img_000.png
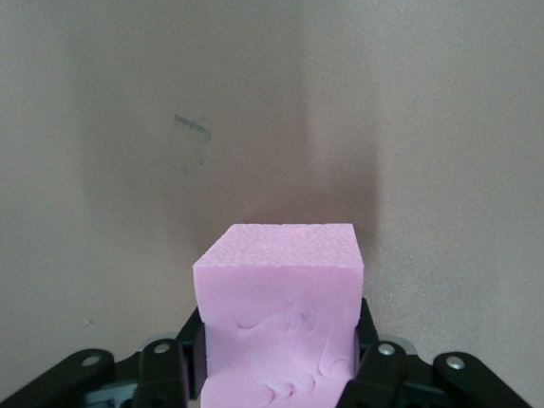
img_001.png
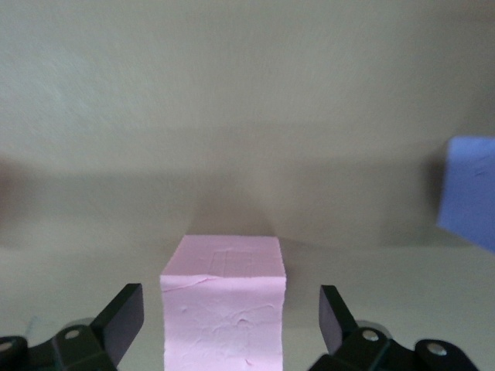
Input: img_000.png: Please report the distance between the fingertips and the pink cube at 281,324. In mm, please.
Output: 39 mm
